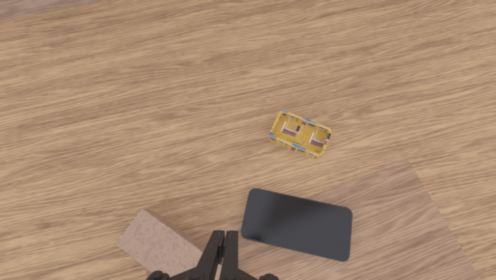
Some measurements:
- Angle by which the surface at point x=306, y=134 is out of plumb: 90 deg
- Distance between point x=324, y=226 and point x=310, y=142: 13.4 centimeters
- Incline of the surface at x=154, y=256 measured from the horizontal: 0 deg
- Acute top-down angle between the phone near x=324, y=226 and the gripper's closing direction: 11 deg
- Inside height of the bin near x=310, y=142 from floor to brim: 1.6 centimeters
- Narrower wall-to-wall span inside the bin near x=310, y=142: 4.6 centimeters
